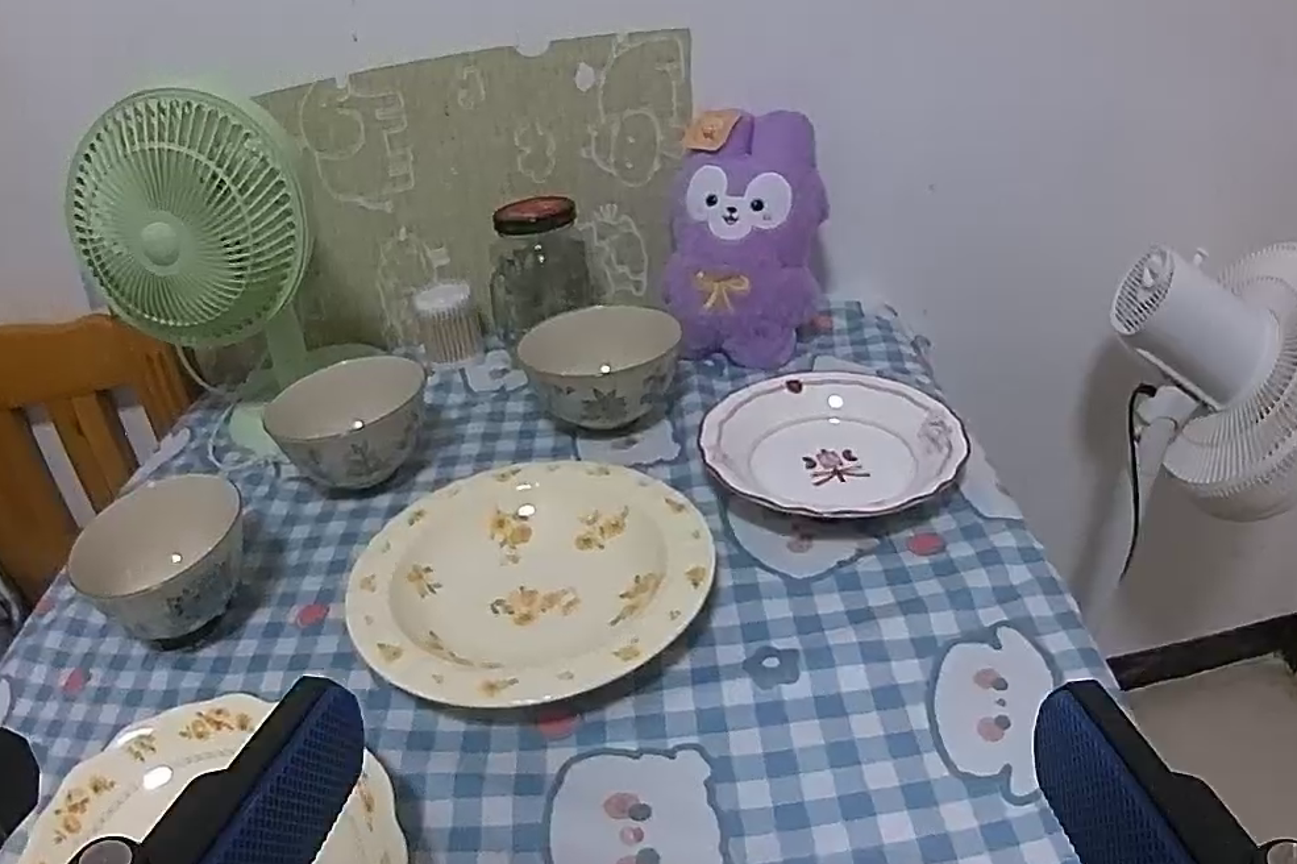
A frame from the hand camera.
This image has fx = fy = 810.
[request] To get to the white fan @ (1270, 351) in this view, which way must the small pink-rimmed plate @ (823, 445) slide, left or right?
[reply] Right.
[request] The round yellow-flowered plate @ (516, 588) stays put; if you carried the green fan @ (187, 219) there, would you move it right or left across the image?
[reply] Right.
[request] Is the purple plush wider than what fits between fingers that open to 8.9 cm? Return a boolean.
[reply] True
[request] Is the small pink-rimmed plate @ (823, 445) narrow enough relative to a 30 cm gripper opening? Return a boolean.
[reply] True
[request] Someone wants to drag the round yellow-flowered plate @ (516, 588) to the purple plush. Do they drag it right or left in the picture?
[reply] Right.
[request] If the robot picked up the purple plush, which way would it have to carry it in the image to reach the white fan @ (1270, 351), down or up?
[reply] Down.
